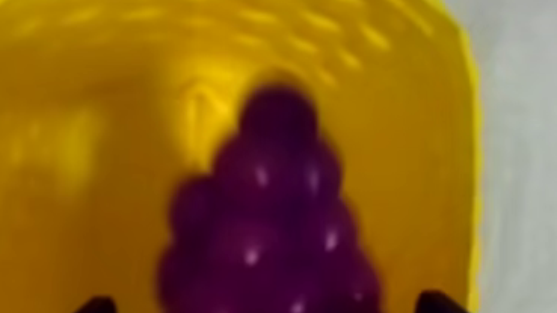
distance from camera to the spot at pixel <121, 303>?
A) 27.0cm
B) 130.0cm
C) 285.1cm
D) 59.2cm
A) 27.0cm

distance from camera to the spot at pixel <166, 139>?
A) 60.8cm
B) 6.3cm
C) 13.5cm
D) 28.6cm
D) 28.6cm

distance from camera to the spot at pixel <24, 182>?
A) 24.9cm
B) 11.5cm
A) 24.9cm

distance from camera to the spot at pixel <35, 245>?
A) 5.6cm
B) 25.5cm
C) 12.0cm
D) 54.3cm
B) 25.5cm

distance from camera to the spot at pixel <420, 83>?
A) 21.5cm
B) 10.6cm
A) 21.5cm

